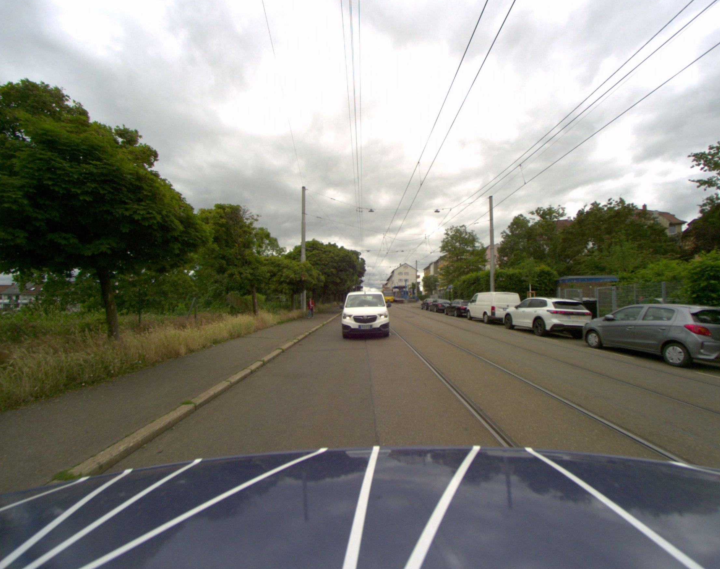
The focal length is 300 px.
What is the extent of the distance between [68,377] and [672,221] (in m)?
90.1

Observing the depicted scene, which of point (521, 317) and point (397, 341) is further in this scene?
point (521, 317)

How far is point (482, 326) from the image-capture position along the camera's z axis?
56.8ft

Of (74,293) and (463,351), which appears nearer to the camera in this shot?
(463,351)

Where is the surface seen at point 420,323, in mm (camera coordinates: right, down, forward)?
(3970, 2509, 18696)

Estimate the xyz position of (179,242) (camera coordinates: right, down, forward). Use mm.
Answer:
(-3578, -831, 6211)

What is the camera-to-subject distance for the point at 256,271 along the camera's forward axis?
14.3m

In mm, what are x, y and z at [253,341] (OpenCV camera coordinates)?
(-3891, 2107, 11147)

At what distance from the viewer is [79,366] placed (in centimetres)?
538

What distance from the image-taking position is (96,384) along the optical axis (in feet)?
17.7

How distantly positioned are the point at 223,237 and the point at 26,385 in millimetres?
9445

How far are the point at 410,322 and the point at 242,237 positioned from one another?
11.1 meters

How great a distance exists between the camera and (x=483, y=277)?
27.6m

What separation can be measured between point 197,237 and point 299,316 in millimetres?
15585

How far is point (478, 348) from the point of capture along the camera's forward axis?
376 inches

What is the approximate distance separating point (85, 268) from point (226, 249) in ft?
28.2

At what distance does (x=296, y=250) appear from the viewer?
30.5 metres

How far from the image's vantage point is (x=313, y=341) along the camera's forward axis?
11.8 m

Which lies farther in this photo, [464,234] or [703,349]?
[464,234]

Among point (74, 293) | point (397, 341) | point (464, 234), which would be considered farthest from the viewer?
point (464, 234)

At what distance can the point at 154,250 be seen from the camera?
19.8 ft

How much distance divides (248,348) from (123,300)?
13.1 metres

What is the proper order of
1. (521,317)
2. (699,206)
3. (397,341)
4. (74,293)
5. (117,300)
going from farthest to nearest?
(699,206) > (117,300) > (74,293) > (521,317) > (397,341)
